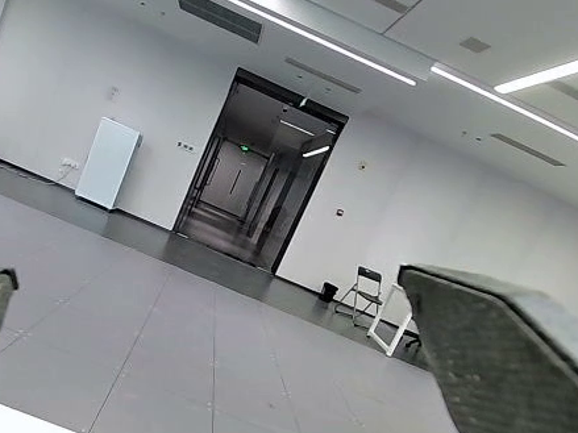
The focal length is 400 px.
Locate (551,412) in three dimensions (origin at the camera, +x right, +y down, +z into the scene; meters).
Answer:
(0.036, 0.027, 0.058)

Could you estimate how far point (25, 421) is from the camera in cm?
34.4

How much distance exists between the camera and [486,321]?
70 mm

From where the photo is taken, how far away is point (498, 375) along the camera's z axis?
0.07 m

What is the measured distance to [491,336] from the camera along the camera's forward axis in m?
0.07

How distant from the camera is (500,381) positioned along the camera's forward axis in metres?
0.07

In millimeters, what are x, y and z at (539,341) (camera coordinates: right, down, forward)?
(36, 18, 61)

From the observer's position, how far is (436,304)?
8.5cm

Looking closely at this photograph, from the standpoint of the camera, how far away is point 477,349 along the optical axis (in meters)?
0.07

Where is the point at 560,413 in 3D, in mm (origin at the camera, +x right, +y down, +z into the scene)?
(36, 27, 57)

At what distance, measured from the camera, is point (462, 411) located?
77 mm

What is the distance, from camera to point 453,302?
8.0 centimetres
